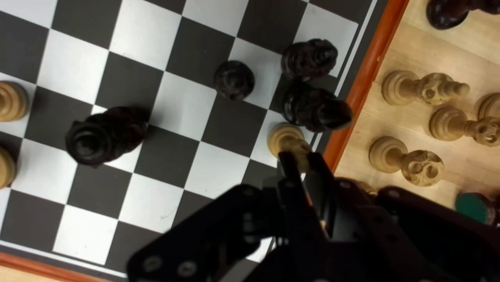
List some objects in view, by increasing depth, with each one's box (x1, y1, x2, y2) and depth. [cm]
1. dark wooden chess piece: [66, 107, 147, 168]; 14.5 cm
2. dark wooden chess piece: [214, 60, 255, 100]; 15.2 cm
3. dark wooden chess piece: [281, 39, 338, 81]; 15.4 cm
4. dark wooden chess piece: [282, 82, 352, 132]; 17.2 cm
5. chessboard: [0, 0, 387, 281]; 19.8 cm
6. chessboard: [334, 0, 500, 209]; 23.6 cm
7. dark wooden chess piece: [455, 192, 500, 229]; 24.1 cm

